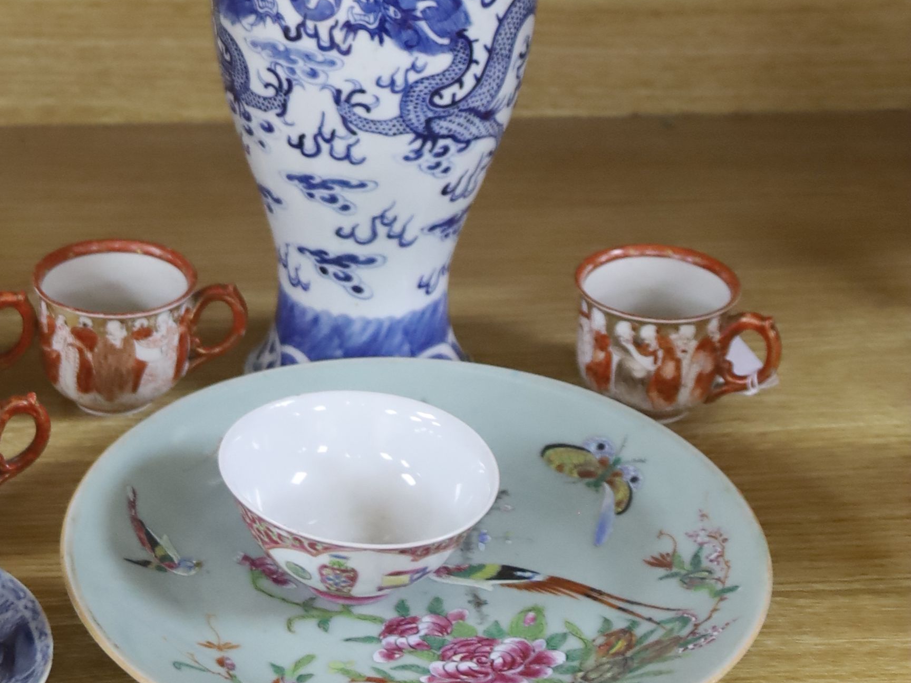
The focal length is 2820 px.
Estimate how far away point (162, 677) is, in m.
0.932
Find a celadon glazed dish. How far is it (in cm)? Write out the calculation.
Location: (457, 642)
Opposite edges: (69, 581), (770, 581)
Size in pixels = 770 - 69 = 701 px
Real size ≈ 24.5 cm
Distance from the camera = focal length · real size / size in pixels = 2820 · 24.5 / 701 = 98.6 cm
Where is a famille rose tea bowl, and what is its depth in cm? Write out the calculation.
Location: (356, 487)
Opposite edges: (219, 472), (494, 499)
Size in pixels = √((494 - 219)² + (499 - 472)²) = 276 px
Real size ≈ 10.0 cm
Distance from the camera = focal length · real size / size in pixels = 2820 · 10.0 / 276 = 102.2 cm
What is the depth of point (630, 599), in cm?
98.7
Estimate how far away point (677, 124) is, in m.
1.363
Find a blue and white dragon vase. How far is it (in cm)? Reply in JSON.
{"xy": [371, 16], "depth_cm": 101.9}
